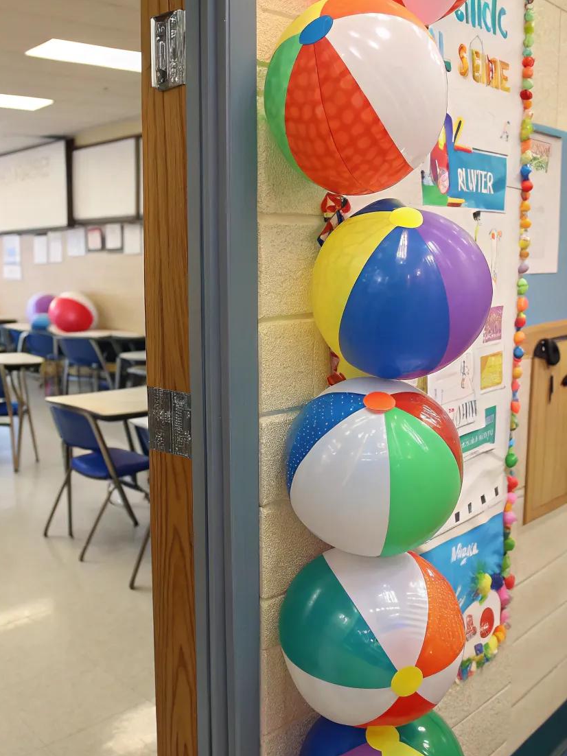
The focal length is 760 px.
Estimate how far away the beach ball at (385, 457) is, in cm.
118.8
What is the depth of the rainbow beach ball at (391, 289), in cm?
116.0
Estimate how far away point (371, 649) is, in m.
1.24
